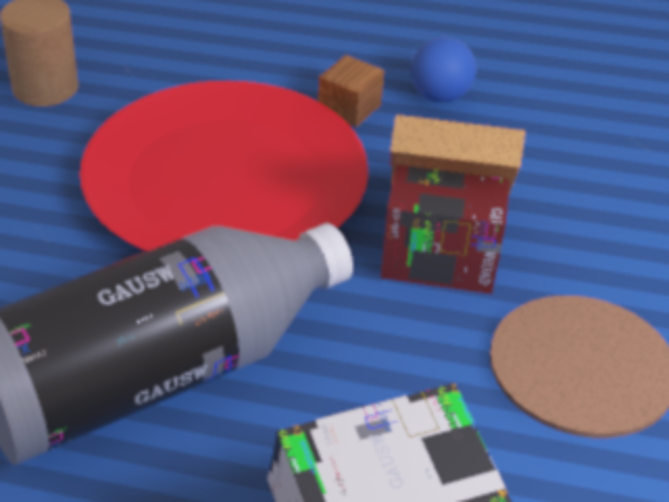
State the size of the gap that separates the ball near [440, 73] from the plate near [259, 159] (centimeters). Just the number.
5.6
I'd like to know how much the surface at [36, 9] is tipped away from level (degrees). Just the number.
0
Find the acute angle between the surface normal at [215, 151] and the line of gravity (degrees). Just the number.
0
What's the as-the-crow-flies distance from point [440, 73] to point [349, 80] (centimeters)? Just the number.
5.5
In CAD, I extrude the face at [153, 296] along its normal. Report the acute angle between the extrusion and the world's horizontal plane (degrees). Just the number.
70
